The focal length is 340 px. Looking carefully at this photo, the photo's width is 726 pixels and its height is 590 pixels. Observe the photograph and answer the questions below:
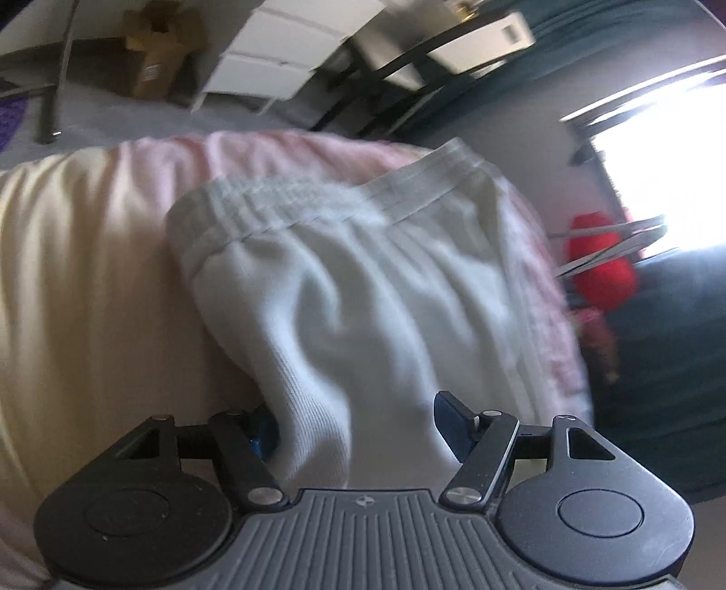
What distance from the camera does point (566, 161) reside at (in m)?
1.400

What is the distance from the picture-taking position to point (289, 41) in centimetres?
75.9

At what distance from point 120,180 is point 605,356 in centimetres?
166.3

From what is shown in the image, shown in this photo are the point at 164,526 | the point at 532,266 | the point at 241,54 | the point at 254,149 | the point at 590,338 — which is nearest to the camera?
the point at 164,526

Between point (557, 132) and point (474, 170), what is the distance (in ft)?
5.413

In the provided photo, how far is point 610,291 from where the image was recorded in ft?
3.723

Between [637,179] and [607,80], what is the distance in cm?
58.1

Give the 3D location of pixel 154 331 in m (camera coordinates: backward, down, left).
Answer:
(-0.127, 0.006, 0.093)

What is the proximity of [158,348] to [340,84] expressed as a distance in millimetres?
1846

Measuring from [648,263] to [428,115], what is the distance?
1.427m

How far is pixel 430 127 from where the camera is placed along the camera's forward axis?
1749mm

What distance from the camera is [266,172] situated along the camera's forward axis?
0.229 metres

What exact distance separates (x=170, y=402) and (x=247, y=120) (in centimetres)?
126.8

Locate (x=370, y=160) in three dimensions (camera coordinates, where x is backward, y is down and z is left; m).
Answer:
(-0.313, -0.158, -0.003)

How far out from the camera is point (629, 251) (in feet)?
2.995

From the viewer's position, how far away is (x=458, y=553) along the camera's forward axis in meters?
0.046

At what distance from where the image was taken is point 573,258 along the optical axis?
3.824 ft

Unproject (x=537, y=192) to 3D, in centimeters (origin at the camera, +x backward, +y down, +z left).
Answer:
(-153.7, -66.5, -90.6)

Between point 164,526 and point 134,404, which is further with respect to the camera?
point 134,404

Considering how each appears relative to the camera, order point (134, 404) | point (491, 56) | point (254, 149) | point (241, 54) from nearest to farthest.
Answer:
point (134, 404)
point (254, 149)
point (241, 54)
point (491, 56)

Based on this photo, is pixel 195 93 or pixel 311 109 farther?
pixel 311 109

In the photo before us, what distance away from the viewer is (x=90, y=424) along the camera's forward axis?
97 mm
